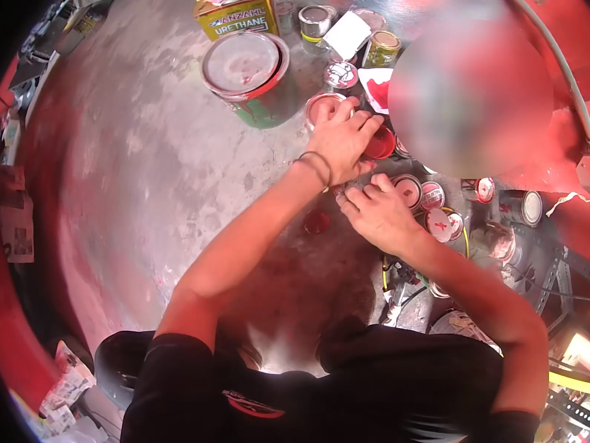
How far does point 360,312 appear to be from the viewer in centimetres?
56.3

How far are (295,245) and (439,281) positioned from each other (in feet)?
1.190

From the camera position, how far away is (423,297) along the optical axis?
1.806ft

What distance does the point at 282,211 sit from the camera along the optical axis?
0.302 metres

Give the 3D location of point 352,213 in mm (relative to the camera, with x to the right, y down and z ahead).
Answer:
(89, -12, 347)

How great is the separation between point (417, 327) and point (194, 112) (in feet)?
3.018

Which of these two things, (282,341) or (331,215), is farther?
(282,341)

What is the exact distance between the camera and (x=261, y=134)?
0.546 m

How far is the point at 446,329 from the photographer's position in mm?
470

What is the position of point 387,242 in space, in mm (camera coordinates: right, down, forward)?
(137, 32, 318)

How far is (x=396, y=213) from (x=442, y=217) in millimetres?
207

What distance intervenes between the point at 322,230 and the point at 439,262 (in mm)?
317

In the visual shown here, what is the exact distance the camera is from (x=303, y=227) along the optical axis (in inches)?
21.78

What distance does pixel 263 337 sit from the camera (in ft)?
2.010

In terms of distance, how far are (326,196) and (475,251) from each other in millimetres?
484

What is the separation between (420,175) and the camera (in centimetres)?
51.1

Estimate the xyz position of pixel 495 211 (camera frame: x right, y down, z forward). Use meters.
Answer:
(0.606, -0.039, 0.495)

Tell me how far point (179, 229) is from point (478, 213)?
87.7 cm

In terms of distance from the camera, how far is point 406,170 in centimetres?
50.4
